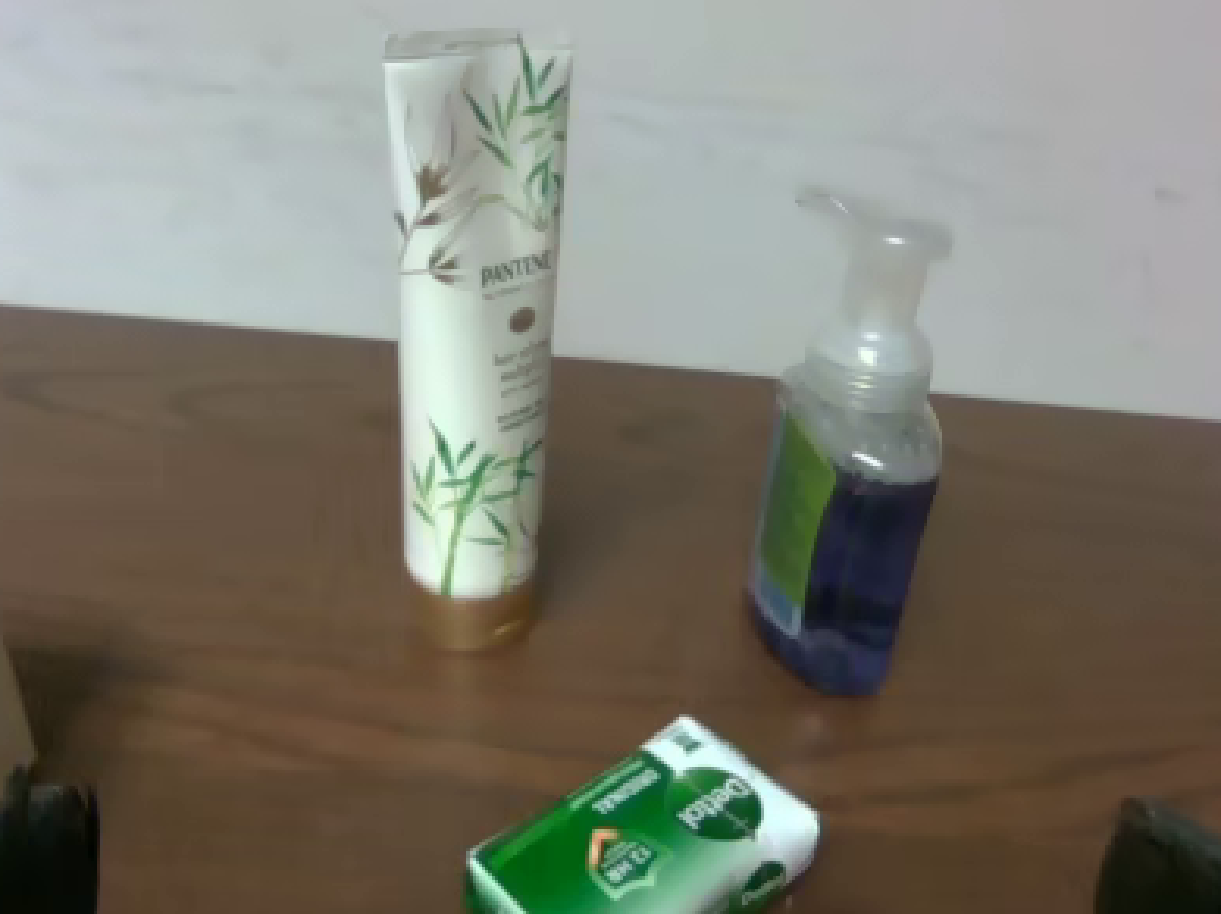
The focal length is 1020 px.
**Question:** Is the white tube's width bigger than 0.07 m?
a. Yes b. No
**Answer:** b

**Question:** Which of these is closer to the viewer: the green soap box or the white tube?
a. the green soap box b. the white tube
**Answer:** a

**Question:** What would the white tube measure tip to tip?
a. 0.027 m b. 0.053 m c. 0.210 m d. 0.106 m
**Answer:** c

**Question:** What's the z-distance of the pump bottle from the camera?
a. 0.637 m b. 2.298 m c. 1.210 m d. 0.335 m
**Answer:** d

